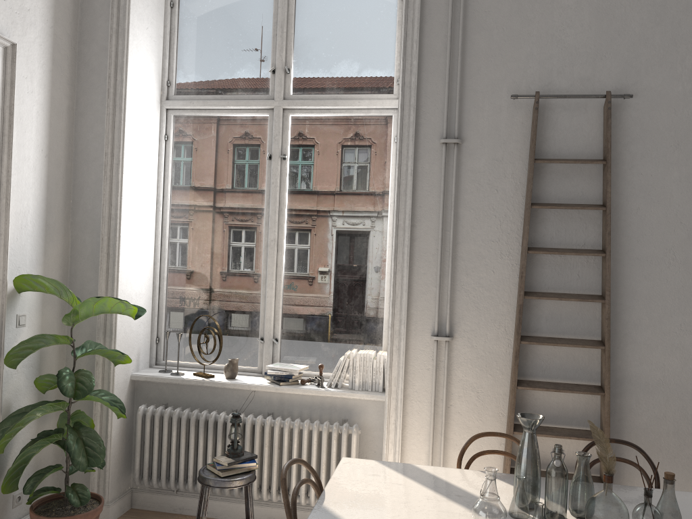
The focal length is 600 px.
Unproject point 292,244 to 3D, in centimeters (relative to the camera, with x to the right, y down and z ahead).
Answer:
(-38, -14, 425)

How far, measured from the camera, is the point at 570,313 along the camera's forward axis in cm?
344

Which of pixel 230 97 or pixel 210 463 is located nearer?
pixel 210 463

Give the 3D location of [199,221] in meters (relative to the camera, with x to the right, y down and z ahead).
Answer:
(-1.07, -0.32, 4.37)

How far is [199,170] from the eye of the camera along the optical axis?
4370 mm

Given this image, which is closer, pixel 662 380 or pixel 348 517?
pixel 348 517

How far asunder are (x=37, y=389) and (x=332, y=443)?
1.87 m

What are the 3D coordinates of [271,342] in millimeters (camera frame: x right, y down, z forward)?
(-526, 552, 4225)

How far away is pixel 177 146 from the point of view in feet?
14.4

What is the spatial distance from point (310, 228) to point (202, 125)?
1.11 meters

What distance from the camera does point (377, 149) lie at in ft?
13.6

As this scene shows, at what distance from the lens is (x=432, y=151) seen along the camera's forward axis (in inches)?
141

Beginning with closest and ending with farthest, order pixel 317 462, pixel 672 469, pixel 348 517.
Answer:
pixel 348 517, pixel 672 469, pixel 317 462

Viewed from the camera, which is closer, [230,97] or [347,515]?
[347,515]

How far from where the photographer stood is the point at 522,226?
3.48 m

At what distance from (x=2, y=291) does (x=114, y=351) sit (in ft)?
2.27

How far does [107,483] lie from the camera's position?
12.9 feet

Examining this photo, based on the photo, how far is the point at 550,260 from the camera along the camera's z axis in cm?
345

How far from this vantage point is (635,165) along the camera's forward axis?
3378mm

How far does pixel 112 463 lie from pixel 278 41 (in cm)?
308

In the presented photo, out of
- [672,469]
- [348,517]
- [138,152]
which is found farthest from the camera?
[138,152]

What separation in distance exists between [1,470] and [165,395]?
105 centimetres

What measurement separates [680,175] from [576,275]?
783 millimetres
